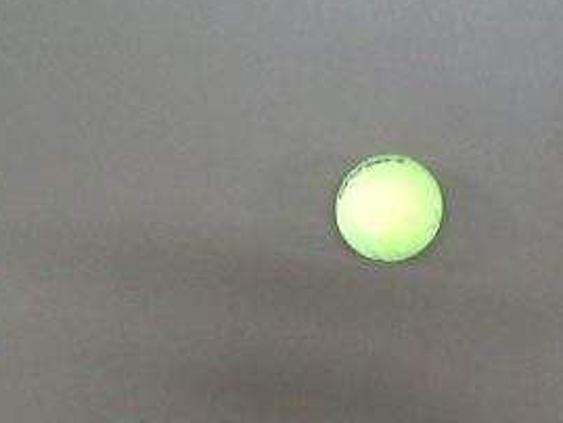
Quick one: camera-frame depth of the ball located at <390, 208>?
Close to 0.518 meters.
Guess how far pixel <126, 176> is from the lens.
Somewhere near 0.558 meters.
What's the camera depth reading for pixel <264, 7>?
0.528 meters, roughly.
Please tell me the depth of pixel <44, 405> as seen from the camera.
Close to 0.591 meters.
